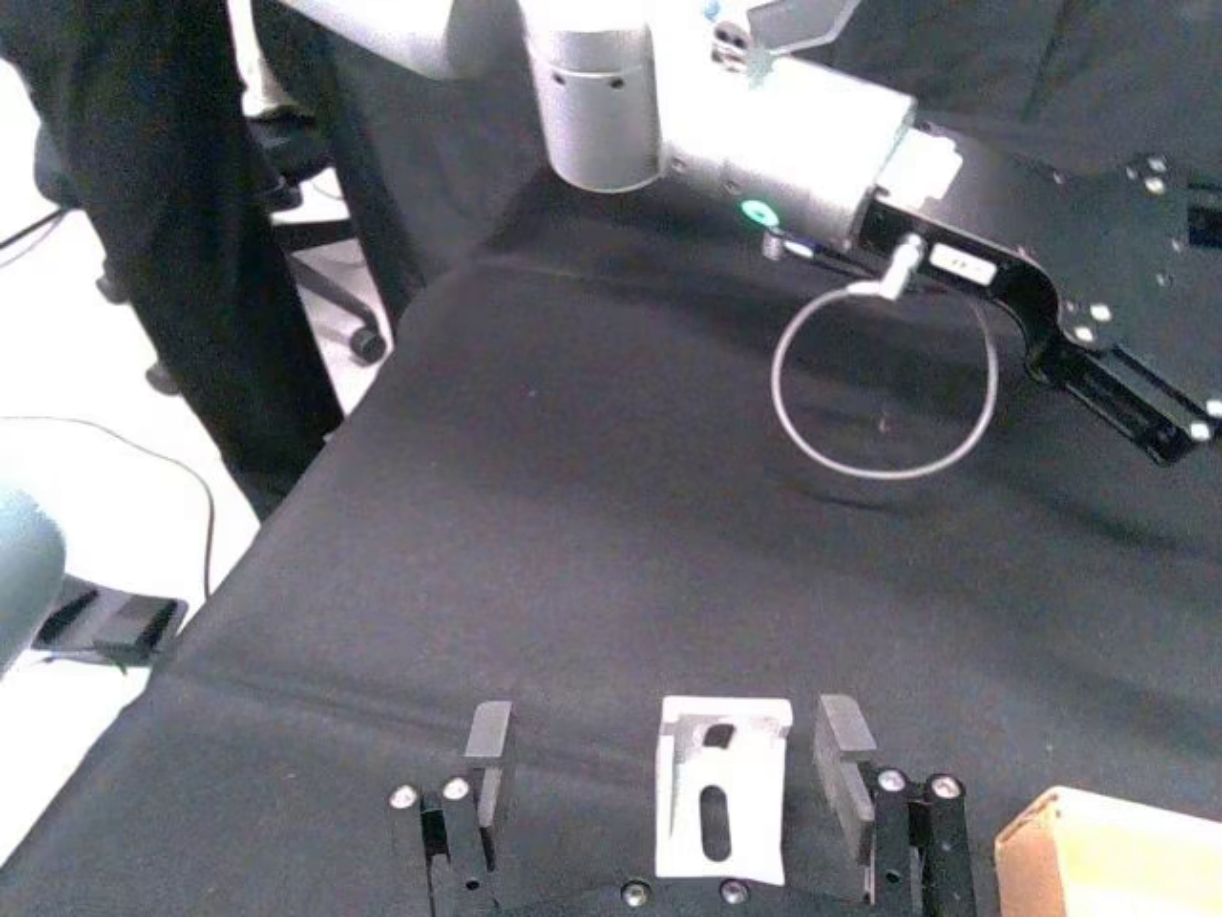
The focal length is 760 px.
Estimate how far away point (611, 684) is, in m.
0.254
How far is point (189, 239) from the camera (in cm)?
74.1
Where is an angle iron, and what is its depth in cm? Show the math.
Position in the image: (722, 772)
Endpoints: (655, 785), (783, 792)
Apparent span = √((783 − 655)² + (792 − 785)²) = 128 px
Actual span ≈ 3.7 cm
Depth = focal length × actual span ÷ apparent span = 760 × 3.7 ÷ 128 = 22.0 cm
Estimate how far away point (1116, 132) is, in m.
0.676
